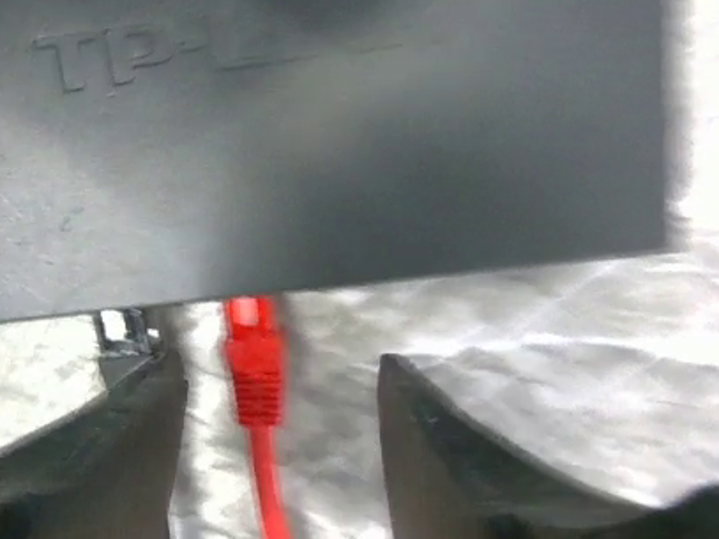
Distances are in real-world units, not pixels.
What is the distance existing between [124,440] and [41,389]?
8.6 centimetres

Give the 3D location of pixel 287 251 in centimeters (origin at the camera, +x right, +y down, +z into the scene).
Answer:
(-1.4, -0.3, 13.7)

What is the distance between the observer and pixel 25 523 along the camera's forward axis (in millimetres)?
64

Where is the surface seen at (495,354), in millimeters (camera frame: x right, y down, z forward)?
(32, 20, 168)

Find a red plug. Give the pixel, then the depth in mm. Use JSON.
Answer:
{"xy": [255, 366], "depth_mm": 151}

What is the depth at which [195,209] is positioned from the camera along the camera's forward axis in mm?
134

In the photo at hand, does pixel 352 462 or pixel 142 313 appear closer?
pixel 142 313

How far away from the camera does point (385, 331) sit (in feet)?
0.546

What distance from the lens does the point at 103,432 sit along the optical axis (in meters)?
0.095

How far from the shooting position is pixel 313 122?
5.18 inches

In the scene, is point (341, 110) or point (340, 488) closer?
point (341, 110)

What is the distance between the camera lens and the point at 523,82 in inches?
5.17

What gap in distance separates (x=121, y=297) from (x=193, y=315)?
0.029 meters

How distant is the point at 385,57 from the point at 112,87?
5.2 cm

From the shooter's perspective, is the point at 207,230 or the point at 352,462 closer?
the point at 207,230

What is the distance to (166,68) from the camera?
12.9cm

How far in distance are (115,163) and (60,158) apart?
0.036 ft

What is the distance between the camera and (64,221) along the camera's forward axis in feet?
0.440

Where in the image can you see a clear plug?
(128, 329)

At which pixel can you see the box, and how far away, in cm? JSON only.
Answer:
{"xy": [255, 76], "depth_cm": 12.9}
